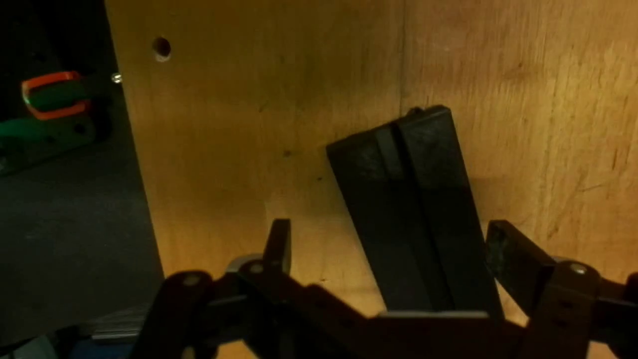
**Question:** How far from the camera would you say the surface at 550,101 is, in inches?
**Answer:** The camera is 7.4 inches from the surface at 550,101.

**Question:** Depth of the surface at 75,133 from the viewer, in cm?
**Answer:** Close to 26.7 centimeters.

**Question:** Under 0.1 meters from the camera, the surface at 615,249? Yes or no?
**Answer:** no

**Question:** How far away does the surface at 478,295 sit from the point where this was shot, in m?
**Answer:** Depth: 0.208 meters.

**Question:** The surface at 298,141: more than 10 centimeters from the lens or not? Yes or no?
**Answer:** yes

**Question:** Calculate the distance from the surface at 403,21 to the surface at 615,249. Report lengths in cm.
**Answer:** Best guess: 18.2 centimeters.

